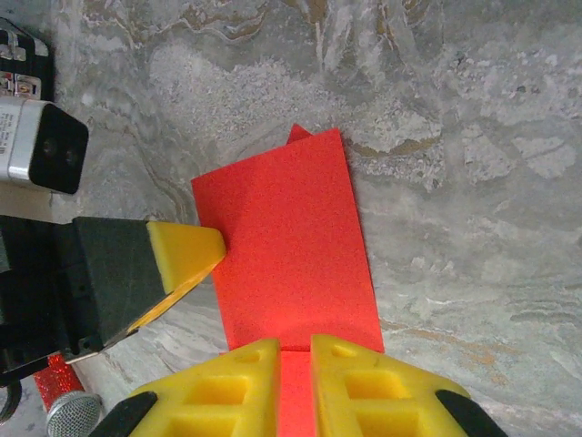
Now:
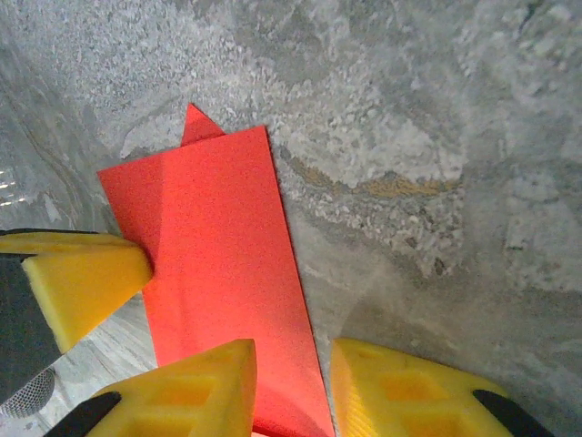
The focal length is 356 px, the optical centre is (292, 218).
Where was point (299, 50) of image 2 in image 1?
[359, 89]
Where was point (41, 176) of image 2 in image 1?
[152, 201]
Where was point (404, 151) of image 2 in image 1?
[413, 127]
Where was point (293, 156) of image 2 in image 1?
[354, 142]
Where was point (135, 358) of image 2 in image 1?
[206, 342]
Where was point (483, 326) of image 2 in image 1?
[460, 211]
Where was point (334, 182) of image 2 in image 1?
[377, 152]
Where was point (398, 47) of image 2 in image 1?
[408, 81]
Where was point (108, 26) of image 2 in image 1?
[241, 92]
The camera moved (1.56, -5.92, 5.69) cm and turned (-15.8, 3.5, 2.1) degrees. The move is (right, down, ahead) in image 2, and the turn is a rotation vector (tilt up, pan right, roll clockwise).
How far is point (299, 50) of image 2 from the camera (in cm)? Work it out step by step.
Same point in image 1: (359, 89)
Lens distortion: small
Corrected for the turn = (359, 89) rotated by (15.8, -3.5, -2.1) degrees = (338, -38)
Disparity in y = -38 − 50 = -88 px
Pixels from centre = -38 − 218 = -256 px
Depth = (focal length × move down − pixels from centre × move ahead) / disparity = (356 × (-5.92) − (-256) × 5.69) / (-88) = (-2107.52 − (-1456.64)) / (-88) = -650.88 / (-88) = 7.4 cm
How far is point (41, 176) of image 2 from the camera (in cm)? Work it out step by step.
Same point in image 1: (152, 201)
Lens distortion: small
Corrected for the turn = (152, 201) rotated by (15.8, -3.5, -2.1) degrees = (116, 103)
Disparity in x = 116 − 41 = 75 px
Pixels from centre = 116 − 292 = -176 px
Depth = (focal length × move right − pixels from centre × move ahead) / disparity = (356 × 1.56 − (-176) × 5.69) / 75 = (555.36 − (-1001.44)) / 75 = 1556.8 / 75 = 20.8 cm
